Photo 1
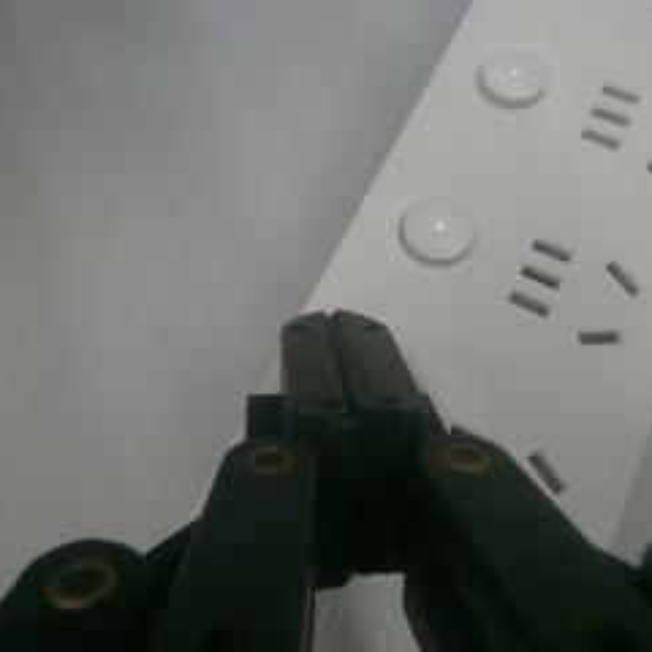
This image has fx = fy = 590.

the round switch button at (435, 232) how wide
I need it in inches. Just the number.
0.6
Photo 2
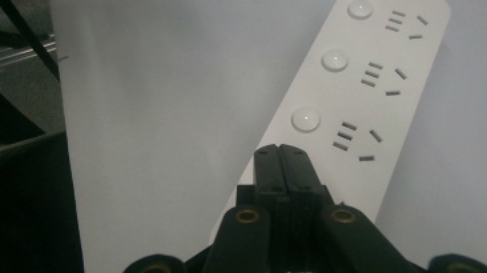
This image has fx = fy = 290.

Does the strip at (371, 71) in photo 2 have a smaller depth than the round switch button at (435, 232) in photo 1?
no
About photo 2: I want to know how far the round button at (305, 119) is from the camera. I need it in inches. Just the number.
6.2
